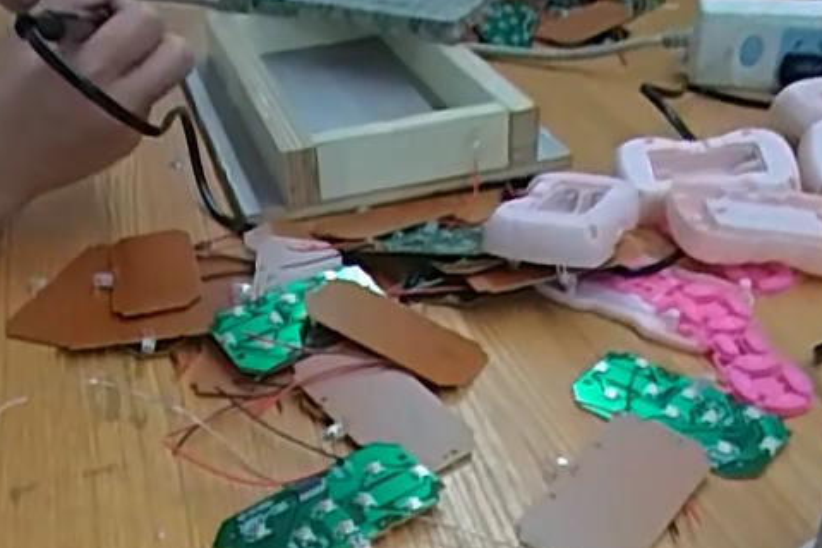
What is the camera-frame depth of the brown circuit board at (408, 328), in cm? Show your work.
Opposite edges: (313, 292), (476, 378)
Actual span across the view ≈ 7.5 cm
Apparent span = √((476 − 313)² + (378 − 292)²) = 184 px
Focal length ≈ 990 px
Depth = focal length × actual span ÷ apparent span = 990 × 7.5 ÷ 184 = 40.4 cm
